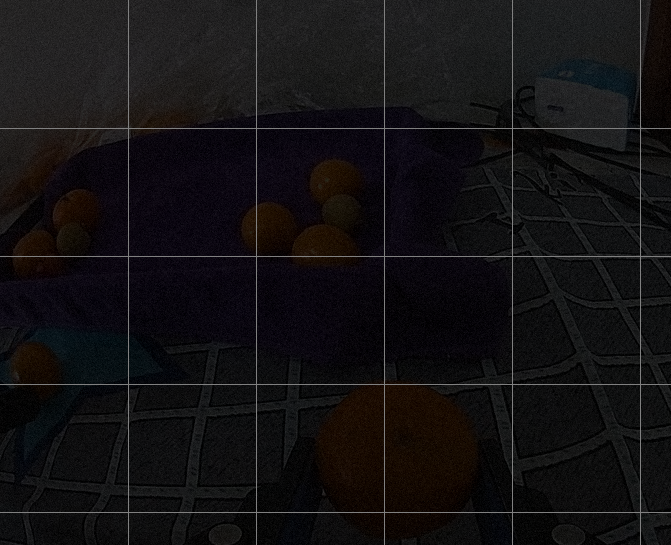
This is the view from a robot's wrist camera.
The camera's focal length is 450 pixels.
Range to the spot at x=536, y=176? Approx. 30.1 centimetres.
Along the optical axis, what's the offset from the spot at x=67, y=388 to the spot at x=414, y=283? Approx. -2.9 centimetres.
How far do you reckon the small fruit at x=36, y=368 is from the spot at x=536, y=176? Approx. 34.4 centimetres.
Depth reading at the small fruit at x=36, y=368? Approx. 19.6 centimetres.
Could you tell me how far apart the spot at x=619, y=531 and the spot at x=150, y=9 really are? Approx. 52.2 centimetres.
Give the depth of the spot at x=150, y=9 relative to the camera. Approx. 36.6 centimetres.
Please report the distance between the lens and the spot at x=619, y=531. Approx. 10.7 centimetres.
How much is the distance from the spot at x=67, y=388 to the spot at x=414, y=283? Approx. 19.4 centimetres.
